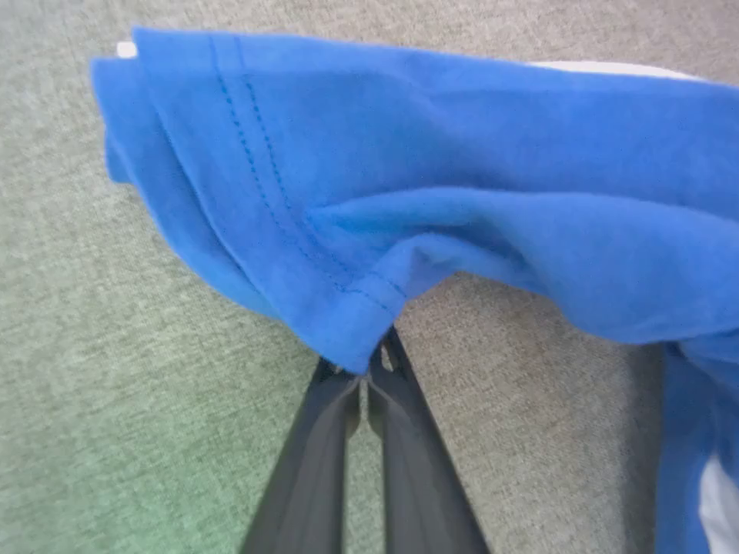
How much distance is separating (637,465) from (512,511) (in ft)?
0.14

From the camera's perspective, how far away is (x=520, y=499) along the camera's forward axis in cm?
10.5

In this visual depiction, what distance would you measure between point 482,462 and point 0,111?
16.6cm

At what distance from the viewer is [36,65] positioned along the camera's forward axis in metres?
0.11

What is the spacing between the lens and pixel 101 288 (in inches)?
3.82

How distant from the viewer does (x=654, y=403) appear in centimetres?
11.7

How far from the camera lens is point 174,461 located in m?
0.09

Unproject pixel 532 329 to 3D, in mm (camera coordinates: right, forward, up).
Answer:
(49, 113, -16)

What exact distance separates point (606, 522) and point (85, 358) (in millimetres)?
150

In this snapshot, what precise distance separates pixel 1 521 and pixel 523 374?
136 millimetres

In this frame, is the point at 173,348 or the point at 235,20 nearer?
the point at 173,348

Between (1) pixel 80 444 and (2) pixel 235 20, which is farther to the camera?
(2) pixel 235 20

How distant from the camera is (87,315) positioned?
0.10m

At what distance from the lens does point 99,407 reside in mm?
93

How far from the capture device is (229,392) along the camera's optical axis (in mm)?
97

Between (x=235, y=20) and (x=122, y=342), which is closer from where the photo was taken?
(x=122, y=342)

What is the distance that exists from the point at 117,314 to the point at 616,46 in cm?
19.1

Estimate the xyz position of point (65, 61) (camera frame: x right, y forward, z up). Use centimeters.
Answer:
(-8.9, 10.8, 6.3)

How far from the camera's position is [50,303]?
0.10 metres

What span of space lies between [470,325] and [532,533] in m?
0.06

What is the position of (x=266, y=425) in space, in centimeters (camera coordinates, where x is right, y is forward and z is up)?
(-2.6, 9.7, -3.8)
